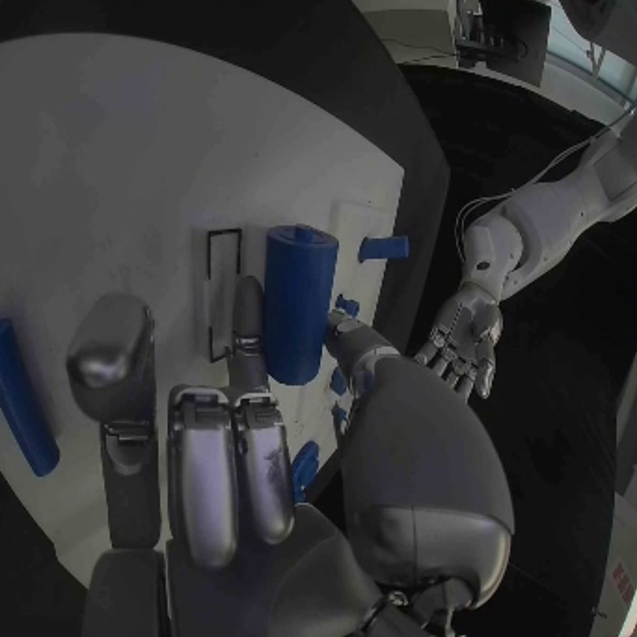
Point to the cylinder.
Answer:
[297, 298]

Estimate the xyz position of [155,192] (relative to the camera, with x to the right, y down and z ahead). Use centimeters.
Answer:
(-6.6, -4.4, 8.6)

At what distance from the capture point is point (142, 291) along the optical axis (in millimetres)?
92

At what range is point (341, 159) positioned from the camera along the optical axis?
18.8 centimetres

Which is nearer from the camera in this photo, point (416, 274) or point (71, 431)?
point (71, 431)

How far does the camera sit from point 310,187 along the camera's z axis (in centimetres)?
16.6

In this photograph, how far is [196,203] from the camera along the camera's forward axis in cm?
10.4

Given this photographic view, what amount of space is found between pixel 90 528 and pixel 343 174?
0.828ft

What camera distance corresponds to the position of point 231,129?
0.11 meters

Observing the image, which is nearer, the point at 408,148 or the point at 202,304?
the point at 202,304

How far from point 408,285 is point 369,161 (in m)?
0.30

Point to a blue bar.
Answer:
(17, 397)

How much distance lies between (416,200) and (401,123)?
138 millimetres

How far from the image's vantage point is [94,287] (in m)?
0.07

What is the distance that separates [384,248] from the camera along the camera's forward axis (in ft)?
0.74

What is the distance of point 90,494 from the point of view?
3.14 inches

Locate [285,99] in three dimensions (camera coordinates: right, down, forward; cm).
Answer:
(-1.7, -10.4, 12.9)

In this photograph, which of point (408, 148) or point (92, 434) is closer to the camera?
point (92, 434)

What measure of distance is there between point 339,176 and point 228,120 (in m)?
0.11
